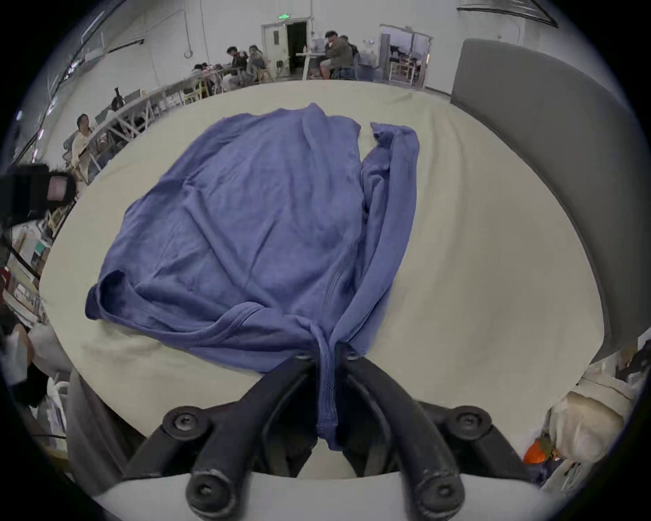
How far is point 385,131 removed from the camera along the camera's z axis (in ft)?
0.89

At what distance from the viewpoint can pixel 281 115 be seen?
305 mm

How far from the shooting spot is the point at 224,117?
16.91 inches

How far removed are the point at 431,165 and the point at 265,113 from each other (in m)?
0.44

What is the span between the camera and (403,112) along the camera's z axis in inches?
16.75

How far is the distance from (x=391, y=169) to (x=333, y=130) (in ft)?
0.33

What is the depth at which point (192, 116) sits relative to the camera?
1.770ft

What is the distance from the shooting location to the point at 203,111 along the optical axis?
1.801 ft

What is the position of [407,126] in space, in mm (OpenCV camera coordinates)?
(192, -312, 352)

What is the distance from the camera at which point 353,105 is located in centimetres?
43.5

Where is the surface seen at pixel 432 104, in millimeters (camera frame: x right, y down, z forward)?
(464, -676, 569)

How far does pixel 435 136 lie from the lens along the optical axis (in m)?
0.34

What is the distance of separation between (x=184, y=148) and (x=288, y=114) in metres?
0.27

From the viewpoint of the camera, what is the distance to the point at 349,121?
256 millimetres

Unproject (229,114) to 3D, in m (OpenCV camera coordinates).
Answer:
(-0.305, -0.465, 0.445)

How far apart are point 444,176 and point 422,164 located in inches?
1.62
